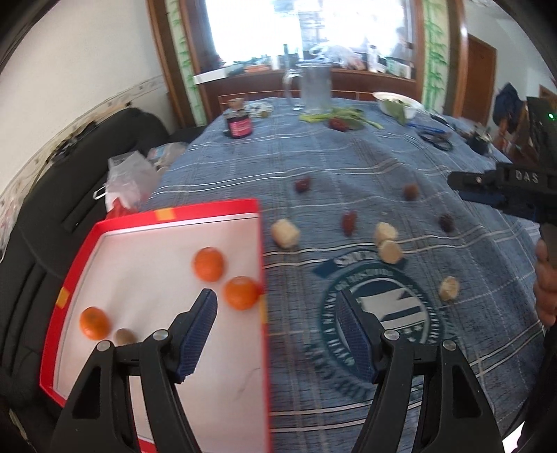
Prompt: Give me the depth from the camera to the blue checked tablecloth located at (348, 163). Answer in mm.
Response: 330

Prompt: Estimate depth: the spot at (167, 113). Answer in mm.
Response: 1295

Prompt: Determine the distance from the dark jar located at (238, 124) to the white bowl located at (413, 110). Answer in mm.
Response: 479

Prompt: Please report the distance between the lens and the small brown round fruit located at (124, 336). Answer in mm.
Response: 141

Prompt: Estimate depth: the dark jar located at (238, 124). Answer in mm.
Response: 422

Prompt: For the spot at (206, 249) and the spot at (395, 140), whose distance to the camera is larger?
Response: spot at (395, 140)

